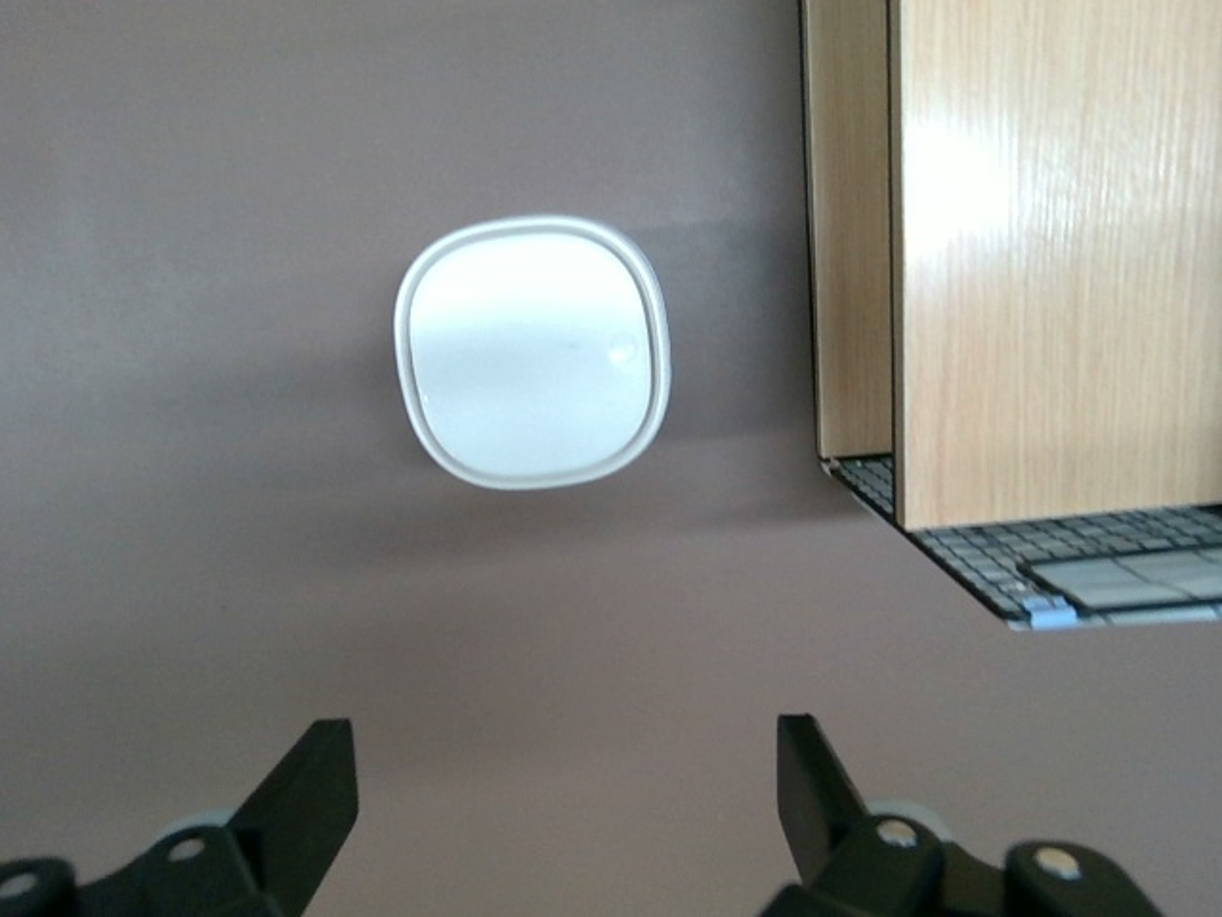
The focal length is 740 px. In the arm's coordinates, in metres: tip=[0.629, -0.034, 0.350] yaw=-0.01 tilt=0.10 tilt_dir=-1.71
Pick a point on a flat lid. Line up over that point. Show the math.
Flat lid: at (531, 354)
Where the gripper would land: (607, 466)
Offset right in the picture: about -0.036 m
Offset up in the picture: about 0.057 m
Picture right, in the arm's axes = (cos(yaw), sin(yaw)) = (cos(-0.01), sin(-0.01)) = (1.000, -0.010)
Picture up, in the arm's axes = (-sin(yaw), cos(yaw)) = (0.010, 1.000)
Move = offset right * picture right + offset up * picture up = -0.036 * (1.000, -0.010) + 0.057 * (0.010, 1.000) = (-0.035, 0.057) m
Target = tip + move = (0.629, -0.034) + (-0.035, 0.057) = (0.594, 0.023) m
Length of the move = sqrt((-0.035)^2 + 0.057^2) = 0.067 m
Lined up to begin with (within 0.02 m)? 0.067 >= 0.02, so no
